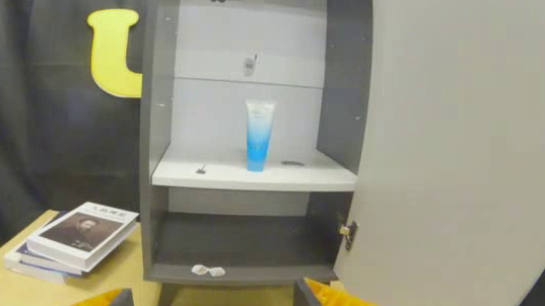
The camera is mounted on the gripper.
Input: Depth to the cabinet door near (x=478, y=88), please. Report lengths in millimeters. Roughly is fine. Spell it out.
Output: Two hundred ninety-one millimetres
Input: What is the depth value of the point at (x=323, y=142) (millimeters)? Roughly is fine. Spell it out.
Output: Eight hundred eighteen millimetres
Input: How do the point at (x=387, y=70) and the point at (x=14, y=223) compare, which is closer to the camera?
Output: The point at (x=387, y=70)
